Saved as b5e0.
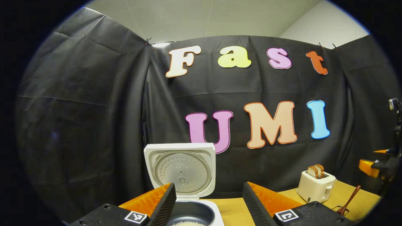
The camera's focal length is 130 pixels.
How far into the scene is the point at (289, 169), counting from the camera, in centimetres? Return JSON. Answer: {"value_cm": 61.1}
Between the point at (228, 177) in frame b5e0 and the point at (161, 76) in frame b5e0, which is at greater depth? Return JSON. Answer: {"value": "point at (161, 76) in frame b5e0"}
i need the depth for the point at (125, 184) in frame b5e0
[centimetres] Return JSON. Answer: {"value_cm": 54.6}
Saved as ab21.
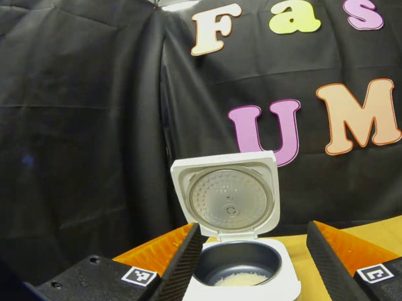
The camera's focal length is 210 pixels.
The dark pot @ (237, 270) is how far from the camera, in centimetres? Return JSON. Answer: {"value_cm": 44.5}
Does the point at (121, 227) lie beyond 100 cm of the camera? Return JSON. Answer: {"value": false}
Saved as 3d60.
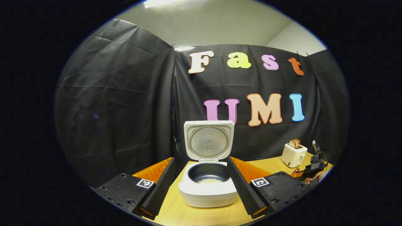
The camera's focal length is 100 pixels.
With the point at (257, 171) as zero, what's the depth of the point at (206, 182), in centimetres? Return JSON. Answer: {"value_cm": 30.6}
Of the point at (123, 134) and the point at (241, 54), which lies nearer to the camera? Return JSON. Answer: {"value": "point at (123, 134)"}
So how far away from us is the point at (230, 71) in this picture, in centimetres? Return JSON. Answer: {"value_cm": 77.6}
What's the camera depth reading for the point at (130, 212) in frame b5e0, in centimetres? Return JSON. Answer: {"value_cm": 5.7}
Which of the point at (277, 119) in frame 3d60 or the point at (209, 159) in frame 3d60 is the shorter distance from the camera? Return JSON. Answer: {"value": "point at (209, 159) in frame 3d60"}
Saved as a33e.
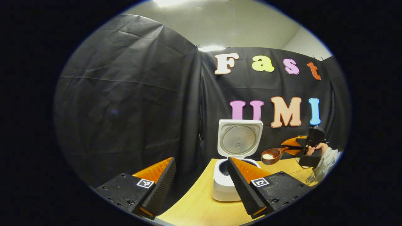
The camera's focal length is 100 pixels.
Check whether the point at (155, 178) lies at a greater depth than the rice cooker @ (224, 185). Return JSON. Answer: {"value": false}
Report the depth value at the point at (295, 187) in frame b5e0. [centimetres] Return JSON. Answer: {"value_cm": 56.3}
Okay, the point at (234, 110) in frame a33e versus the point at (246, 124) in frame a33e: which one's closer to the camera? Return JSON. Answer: {"value": "point at (246, 124) in frame a33e"}
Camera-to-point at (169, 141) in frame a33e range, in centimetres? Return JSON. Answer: {"value_cm": 60.2}
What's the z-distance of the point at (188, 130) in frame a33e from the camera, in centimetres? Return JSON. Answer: {"value_cm": 79.3}
